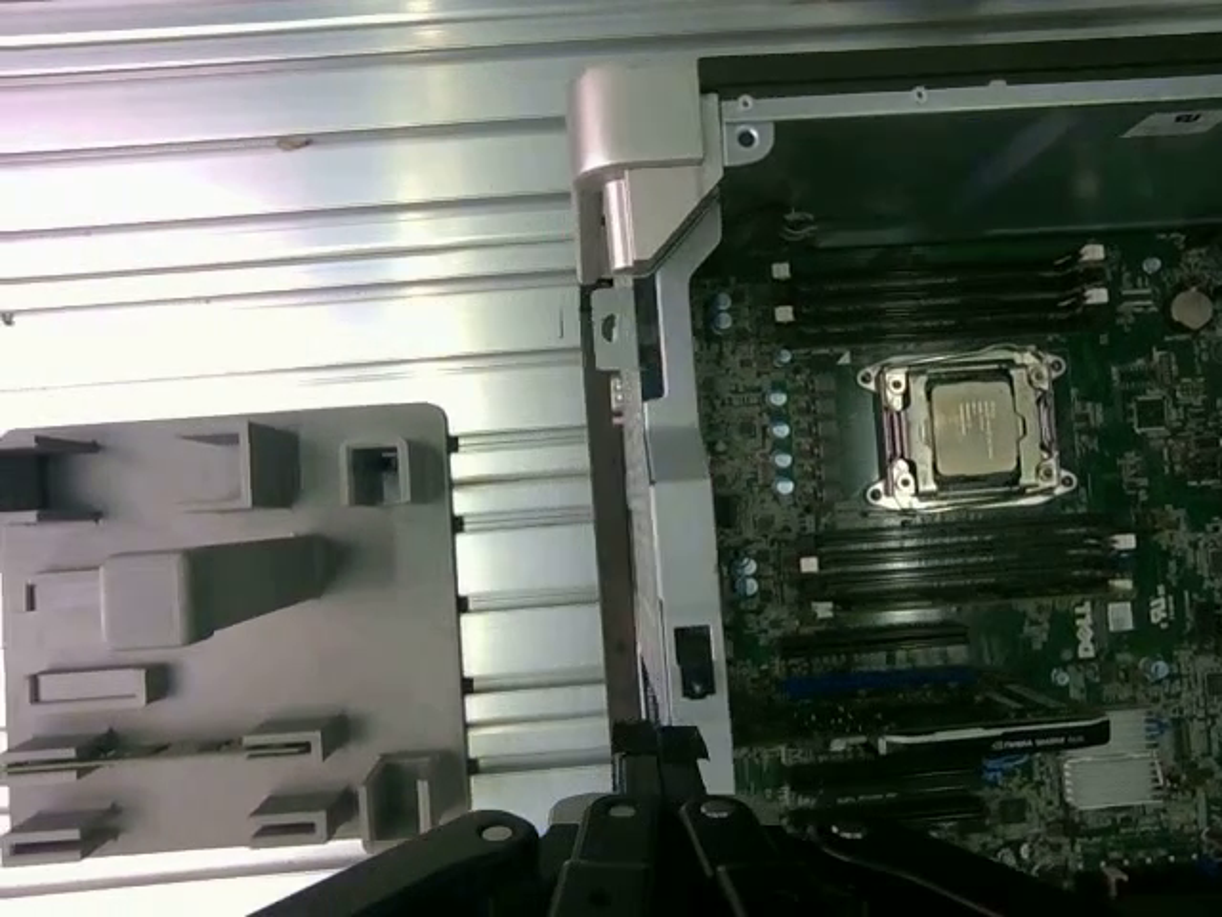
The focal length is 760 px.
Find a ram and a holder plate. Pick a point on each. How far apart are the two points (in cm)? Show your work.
Ram: pixel (134, 751), depth ≈ 35.7 cm
Holder plate: pixel (411, 574), depth ≈ 36.7 cm
Offset in the image plane ≈ 15.5 cm
Depth offset = 36.7 - 35.7 = 1.0 cm
Total distance = √(offset in the image plane² + depth offset²) = √(15.5² + 1.0²) = 15.5 cm
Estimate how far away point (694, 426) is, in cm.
22.3
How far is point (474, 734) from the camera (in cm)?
37.1
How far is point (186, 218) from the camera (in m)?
0.378
